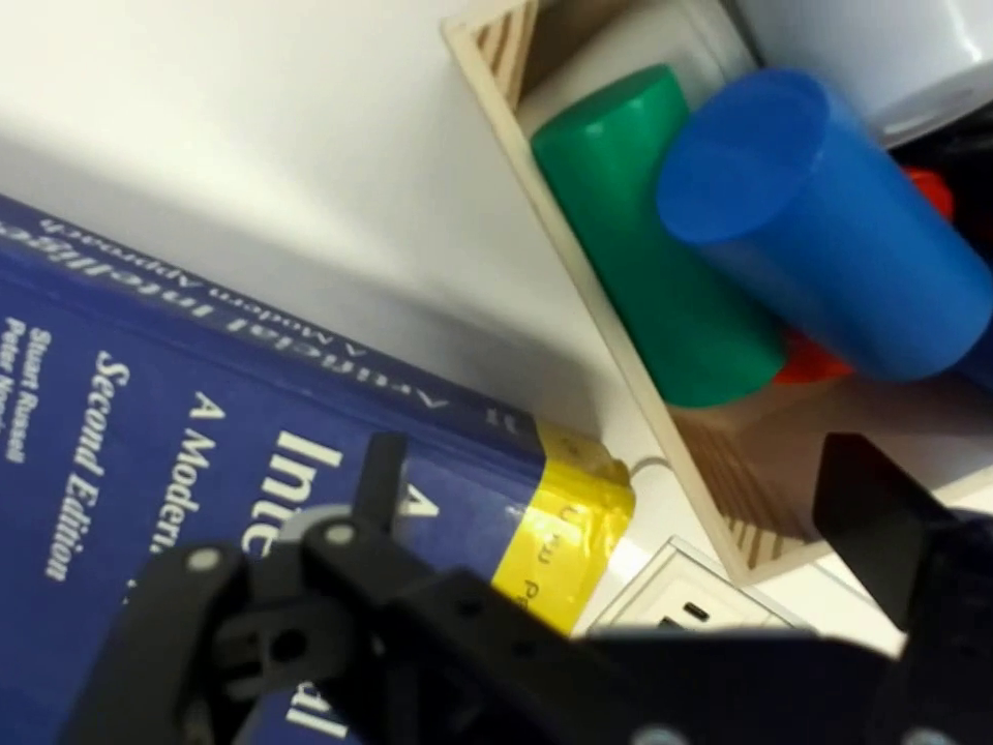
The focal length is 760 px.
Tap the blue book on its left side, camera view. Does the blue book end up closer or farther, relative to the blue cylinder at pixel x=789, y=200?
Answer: Closer
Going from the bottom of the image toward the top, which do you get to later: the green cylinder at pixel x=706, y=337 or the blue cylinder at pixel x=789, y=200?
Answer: The blue cylinder
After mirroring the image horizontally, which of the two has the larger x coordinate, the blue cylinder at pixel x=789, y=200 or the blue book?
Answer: The blue book
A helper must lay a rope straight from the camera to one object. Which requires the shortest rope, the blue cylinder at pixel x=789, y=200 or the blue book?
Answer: The blue cylinder
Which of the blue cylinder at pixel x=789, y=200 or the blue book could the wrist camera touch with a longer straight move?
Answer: The blue book
